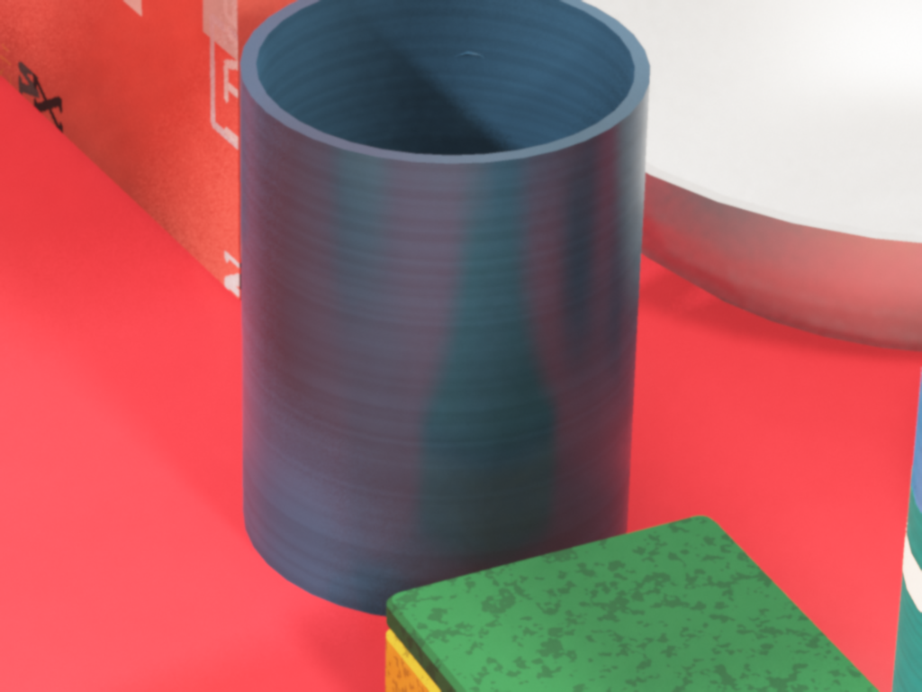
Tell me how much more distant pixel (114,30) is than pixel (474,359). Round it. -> About 15 cm
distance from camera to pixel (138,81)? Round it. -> About 93 cm
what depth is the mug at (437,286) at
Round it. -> About 77 cm
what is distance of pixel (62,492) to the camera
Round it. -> About 85 cm
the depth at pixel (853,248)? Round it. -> About 84 cm
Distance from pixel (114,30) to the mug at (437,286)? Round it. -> About 19 cm
